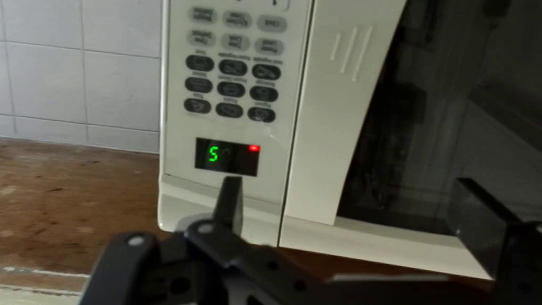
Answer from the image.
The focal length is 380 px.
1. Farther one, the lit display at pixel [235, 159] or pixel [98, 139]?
pixel [98, 139]
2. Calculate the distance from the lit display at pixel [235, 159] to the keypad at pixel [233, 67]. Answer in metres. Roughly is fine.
0.05 m
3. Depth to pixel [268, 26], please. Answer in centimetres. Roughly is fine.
19 cm
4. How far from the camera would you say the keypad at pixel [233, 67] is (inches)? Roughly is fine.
8 in
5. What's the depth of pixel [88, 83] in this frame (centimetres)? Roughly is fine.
55 cm
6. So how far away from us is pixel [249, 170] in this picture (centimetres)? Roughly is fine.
21 cm
